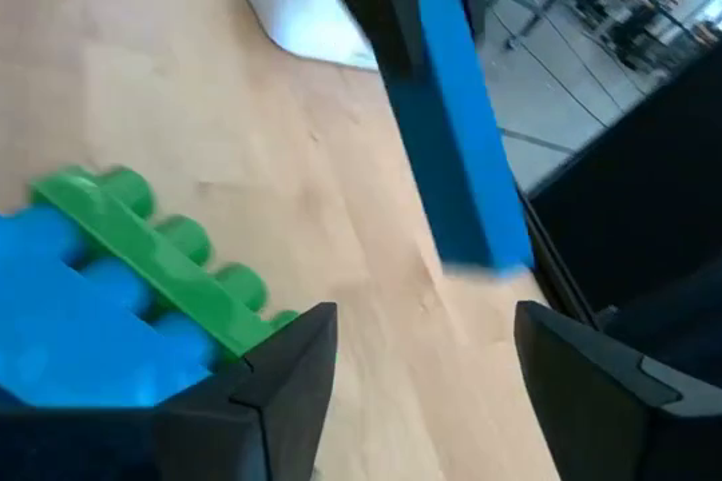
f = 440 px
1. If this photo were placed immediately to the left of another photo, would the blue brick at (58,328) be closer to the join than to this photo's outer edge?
no
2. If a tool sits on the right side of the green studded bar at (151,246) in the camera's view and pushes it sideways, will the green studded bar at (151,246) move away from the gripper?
yes
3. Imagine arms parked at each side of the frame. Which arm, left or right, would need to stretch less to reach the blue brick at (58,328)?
left
